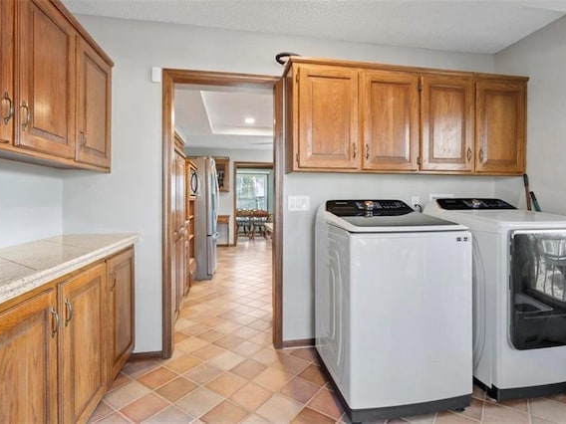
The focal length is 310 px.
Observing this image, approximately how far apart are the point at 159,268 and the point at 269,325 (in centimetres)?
121

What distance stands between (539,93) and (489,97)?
357mm

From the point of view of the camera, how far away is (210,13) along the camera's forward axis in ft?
6.96

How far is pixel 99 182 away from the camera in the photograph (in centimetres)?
216

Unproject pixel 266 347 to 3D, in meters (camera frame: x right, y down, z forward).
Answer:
(-0.14, 1.09, 2.47)

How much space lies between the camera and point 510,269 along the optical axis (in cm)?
181

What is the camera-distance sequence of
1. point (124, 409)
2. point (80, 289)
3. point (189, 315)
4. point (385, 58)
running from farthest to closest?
point (189, 315) → point (385, 58) → point (124, 409) → point (80, 289)

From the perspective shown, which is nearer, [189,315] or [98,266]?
[98,266]

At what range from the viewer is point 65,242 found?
70.2 inches

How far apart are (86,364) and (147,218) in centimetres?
104

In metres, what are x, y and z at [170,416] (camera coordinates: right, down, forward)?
(-0.62, 1.12, 1.67)

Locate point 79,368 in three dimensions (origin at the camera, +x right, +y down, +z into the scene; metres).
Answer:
(-0.94, 0.72, 1.38)

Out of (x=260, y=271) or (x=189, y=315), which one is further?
(x=260, y=271)

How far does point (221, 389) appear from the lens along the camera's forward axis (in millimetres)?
1918

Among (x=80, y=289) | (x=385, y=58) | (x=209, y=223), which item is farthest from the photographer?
(x=209, y=223)

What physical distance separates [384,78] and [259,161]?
5.47m

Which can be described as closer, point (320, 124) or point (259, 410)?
point (259, 410)

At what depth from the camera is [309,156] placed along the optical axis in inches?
84.4

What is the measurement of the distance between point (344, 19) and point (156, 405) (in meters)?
2.79

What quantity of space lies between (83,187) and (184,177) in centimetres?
149

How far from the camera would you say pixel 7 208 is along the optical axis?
163 centimetres

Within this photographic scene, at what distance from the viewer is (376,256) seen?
1672mm

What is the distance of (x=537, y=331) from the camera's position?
1.83 metres
